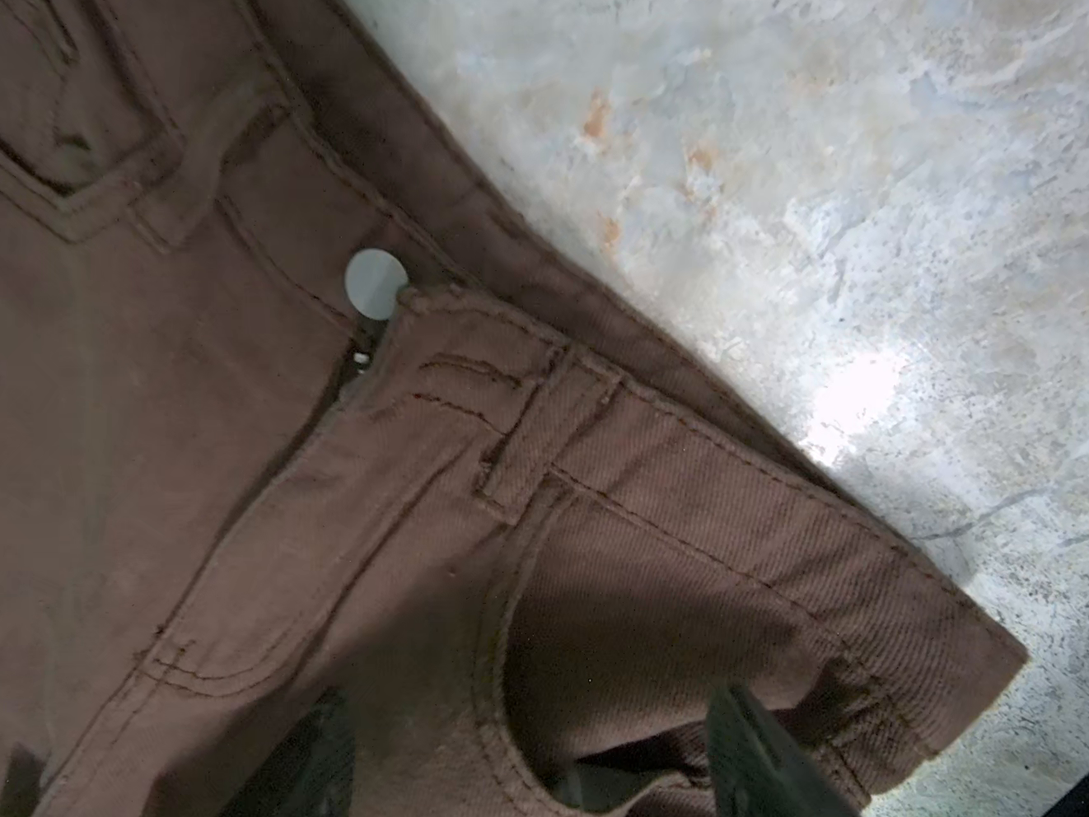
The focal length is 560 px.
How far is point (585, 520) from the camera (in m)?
0.155
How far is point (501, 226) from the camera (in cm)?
14.5
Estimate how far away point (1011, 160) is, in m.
0.128
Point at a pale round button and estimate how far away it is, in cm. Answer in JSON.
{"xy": [372, 277], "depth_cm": 14.9}
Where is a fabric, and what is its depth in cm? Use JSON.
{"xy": [81, 527], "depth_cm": 18.1}
